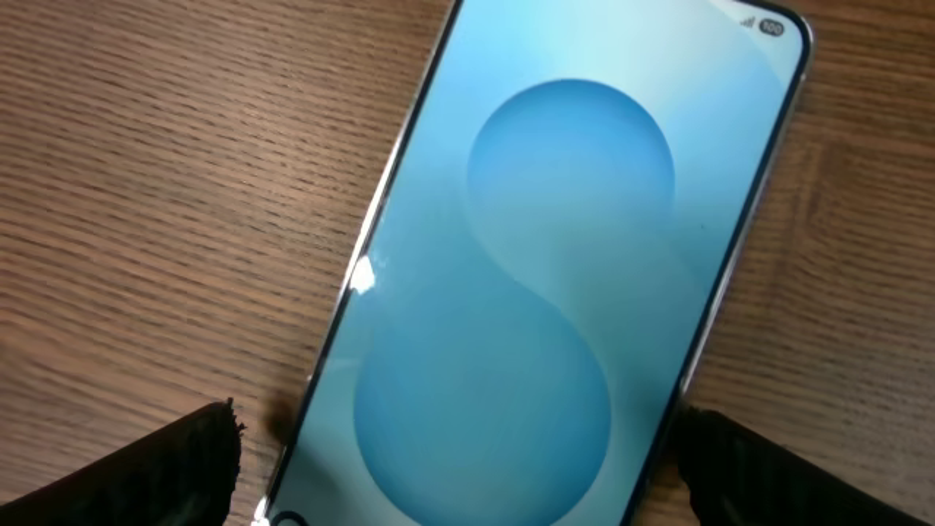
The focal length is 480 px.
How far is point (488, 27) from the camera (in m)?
0.098
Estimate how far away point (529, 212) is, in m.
0.096
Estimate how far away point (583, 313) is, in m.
0.094
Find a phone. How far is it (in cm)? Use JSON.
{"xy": [563, 206], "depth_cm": 9.5}
